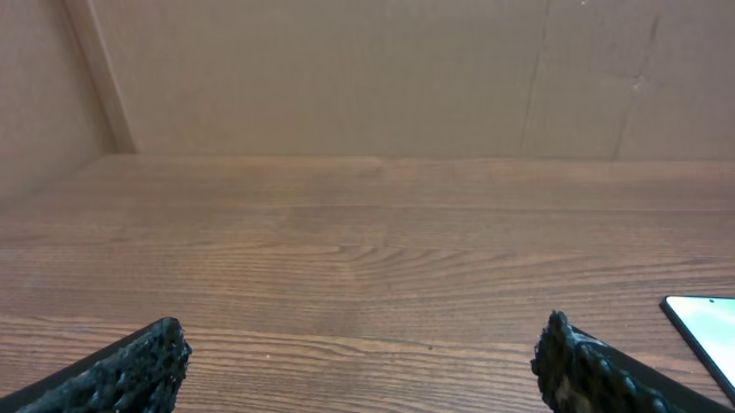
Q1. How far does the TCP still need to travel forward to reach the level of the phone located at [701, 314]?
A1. 6.4 inches

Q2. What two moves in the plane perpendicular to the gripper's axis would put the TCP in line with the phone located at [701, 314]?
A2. right by 10.8 inches / down by 5.5 inches

